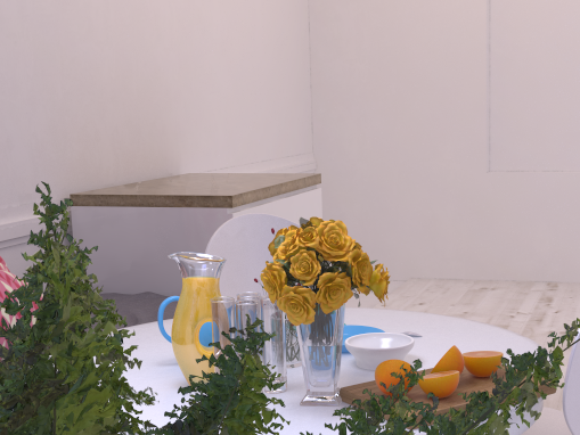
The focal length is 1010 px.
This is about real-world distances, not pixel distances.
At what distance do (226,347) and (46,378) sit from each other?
0.13m

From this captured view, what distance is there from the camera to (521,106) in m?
6.37

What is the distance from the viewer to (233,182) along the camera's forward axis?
168 inches

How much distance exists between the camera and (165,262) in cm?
382

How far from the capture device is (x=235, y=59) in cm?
551

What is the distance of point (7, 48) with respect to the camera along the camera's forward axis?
364cm

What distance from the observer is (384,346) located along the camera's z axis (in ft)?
7.08

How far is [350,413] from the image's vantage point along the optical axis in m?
0.57

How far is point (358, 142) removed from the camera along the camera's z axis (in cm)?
662

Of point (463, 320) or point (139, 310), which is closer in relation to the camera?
point (463, 320)

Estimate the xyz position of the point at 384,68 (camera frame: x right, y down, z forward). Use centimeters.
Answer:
(61, -95, 651)

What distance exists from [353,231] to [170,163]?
2.17 metres

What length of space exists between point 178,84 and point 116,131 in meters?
0.63

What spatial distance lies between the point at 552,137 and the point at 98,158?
10.6 feet

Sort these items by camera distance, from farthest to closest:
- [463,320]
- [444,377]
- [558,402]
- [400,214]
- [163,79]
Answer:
[400,214]
[163,79]
[558,402]
[463,320]
[444,377]

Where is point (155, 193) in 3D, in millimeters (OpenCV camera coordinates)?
(-499, -89, 3877)

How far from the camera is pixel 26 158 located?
3.74 m

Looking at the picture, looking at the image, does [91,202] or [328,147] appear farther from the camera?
[328,147]

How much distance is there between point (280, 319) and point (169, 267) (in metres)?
1.94

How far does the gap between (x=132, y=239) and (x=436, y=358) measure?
1941 mm

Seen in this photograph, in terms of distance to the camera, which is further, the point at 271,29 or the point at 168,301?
the point at 271,29

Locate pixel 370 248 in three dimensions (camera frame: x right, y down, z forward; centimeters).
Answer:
(54, 21, 668)

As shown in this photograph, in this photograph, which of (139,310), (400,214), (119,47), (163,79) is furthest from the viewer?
(400,214)
